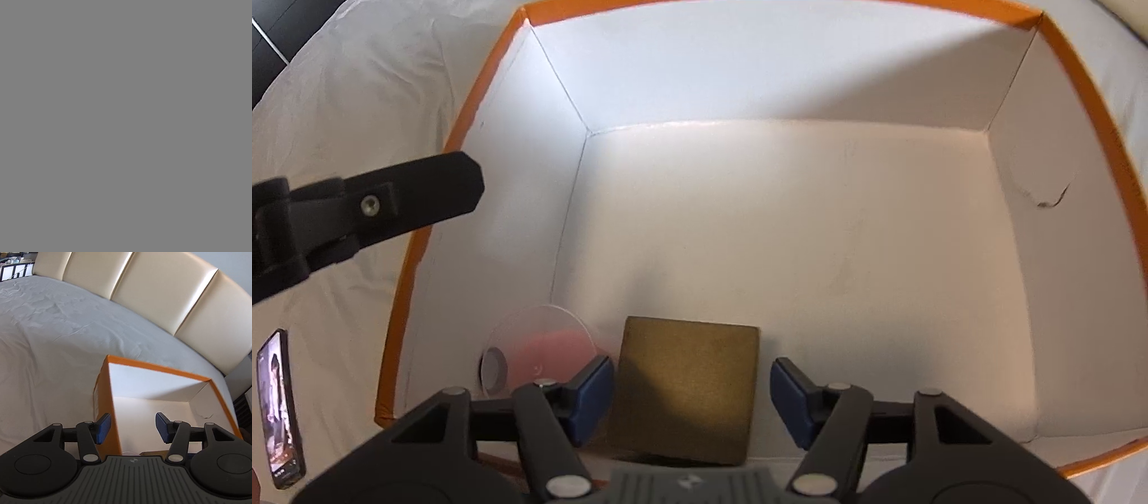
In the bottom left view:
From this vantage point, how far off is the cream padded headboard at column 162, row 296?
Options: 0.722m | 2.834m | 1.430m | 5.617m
0.722m
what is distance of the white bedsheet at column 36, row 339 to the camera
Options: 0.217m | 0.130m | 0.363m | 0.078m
0.363m
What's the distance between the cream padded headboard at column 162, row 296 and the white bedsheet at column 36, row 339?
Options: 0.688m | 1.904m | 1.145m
0.688m
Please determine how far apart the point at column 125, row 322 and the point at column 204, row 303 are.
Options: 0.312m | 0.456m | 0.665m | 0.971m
0.456m
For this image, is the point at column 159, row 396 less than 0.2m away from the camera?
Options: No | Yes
No
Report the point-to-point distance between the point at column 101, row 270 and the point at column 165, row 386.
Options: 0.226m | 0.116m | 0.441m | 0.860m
0.860m
